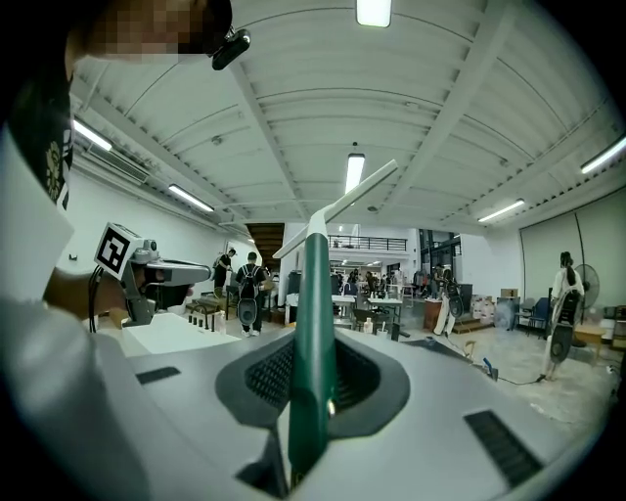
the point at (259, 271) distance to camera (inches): 101.6
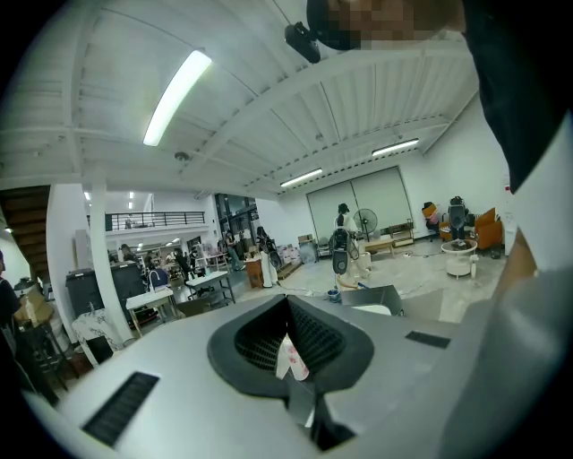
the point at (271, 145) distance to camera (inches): 92.1
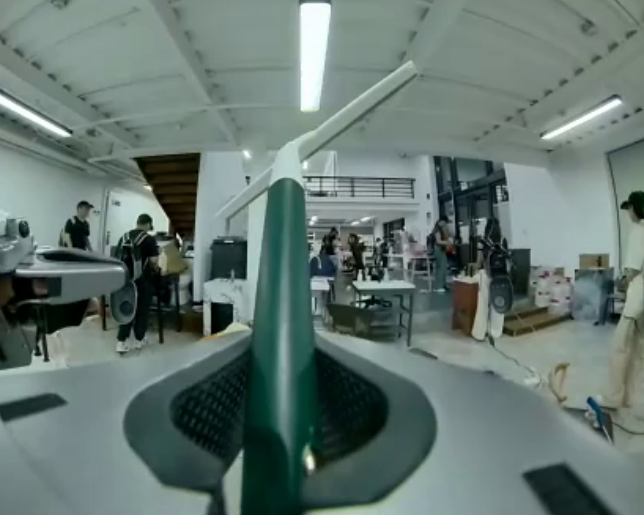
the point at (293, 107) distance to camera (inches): 98.1
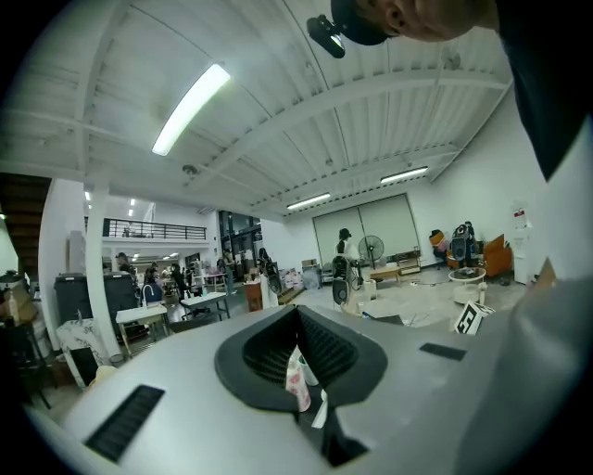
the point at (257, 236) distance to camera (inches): 200.1
